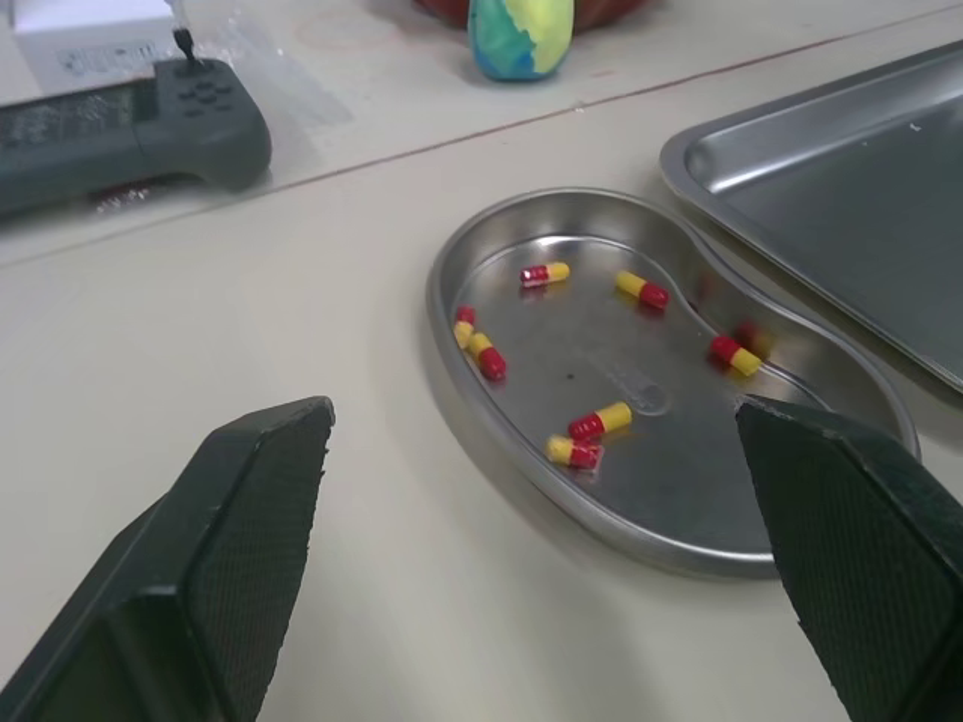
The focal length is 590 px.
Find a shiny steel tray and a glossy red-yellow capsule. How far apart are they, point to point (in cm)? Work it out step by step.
Shiny steel tray: pixel (670, 497), depth: about 17.4 cm
Glossy red-yellow capsule: pixel (492, 367), depth: about 20.8 cm
Difference in the image plane: about 6.4 cm
Depth difference = 20.8 - 17.4 = 3.4 cm
Total distance = sqrt(difference in the image plane^2 + depth difference^2) = sqrt(6.4^2 + 3.4^2) = 7.2 cm
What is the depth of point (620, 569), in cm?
15.6
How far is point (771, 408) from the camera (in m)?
0.09
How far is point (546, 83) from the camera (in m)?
0.38
